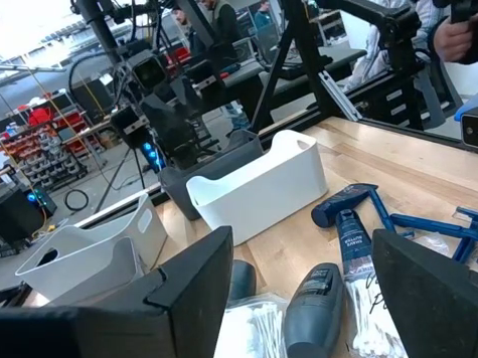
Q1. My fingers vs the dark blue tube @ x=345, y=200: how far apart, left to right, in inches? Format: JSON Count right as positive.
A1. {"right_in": 3.0}

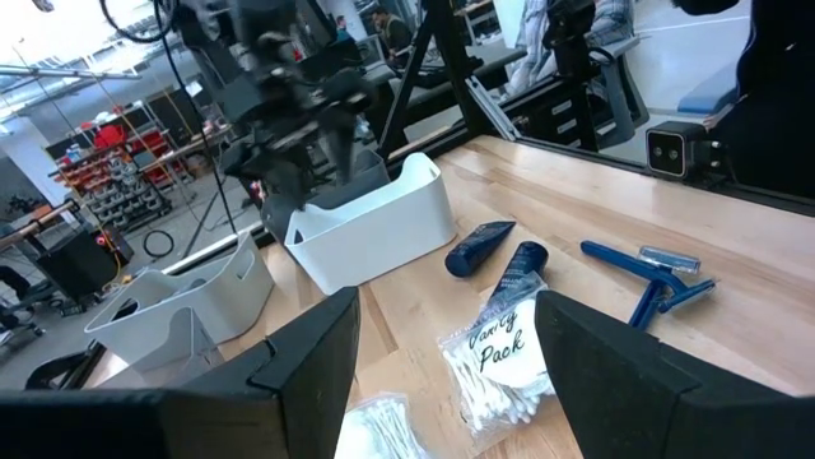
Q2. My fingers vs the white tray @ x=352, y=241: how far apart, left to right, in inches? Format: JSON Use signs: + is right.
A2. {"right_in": -2.8}

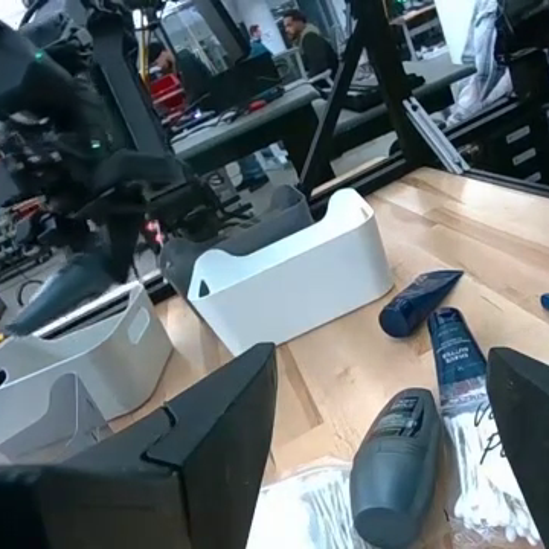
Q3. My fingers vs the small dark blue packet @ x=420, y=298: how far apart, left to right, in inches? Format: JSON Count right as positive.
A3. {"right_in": 2.2}

